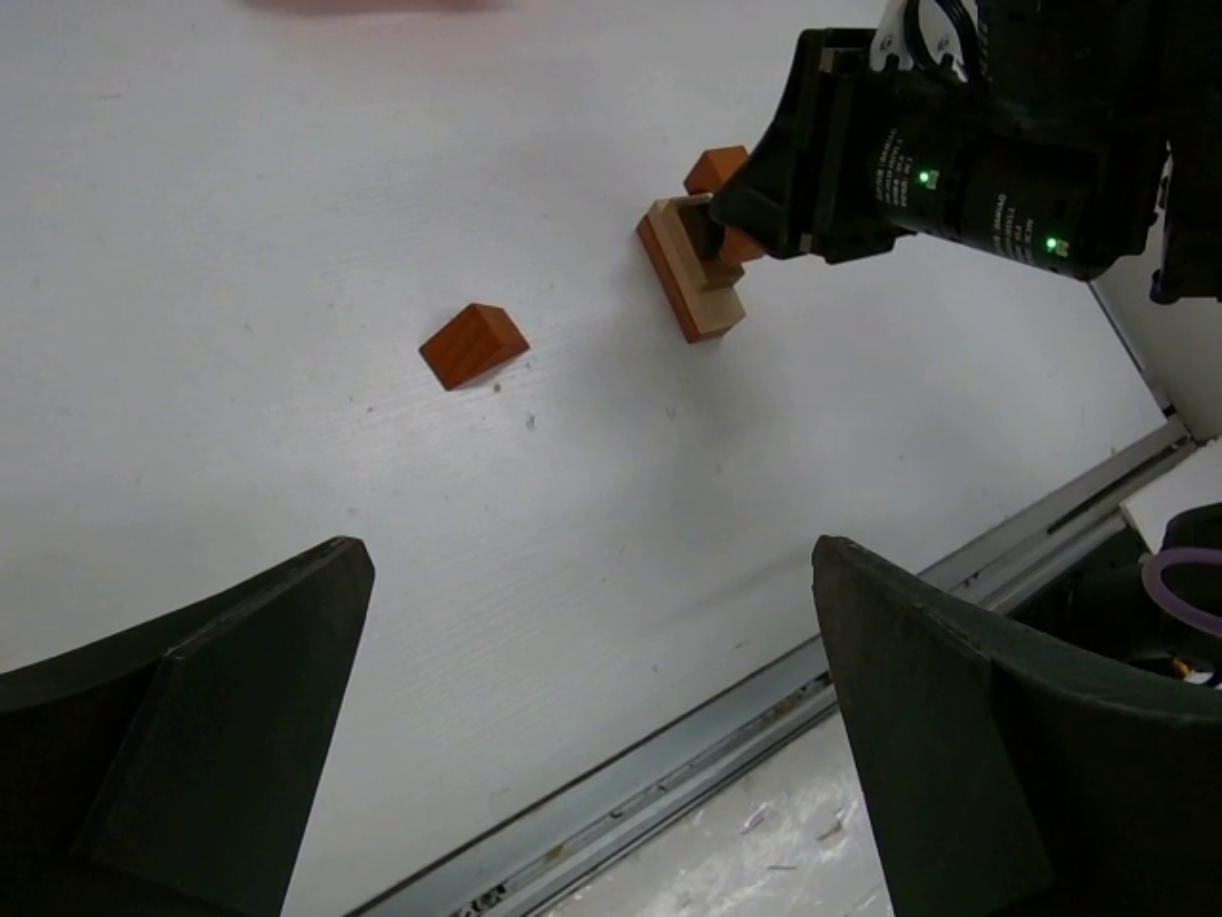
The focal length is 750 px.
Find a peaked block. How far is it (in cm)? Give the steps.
Location: (472, 344)
Edges: (431, 372), (511, 319)
Apparent size = sqrt((511 - 431)^2 + (372 - 319)^2) = 96 px
True size ≈ 5.3 cm
Depth = focal length * true size / apparent size = 750 * 5.3 / 96 = 41.4 cm
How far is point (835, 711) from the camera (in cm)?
43.6
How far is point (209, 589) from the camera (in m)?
0.337
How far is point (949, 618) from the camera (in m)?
0.097
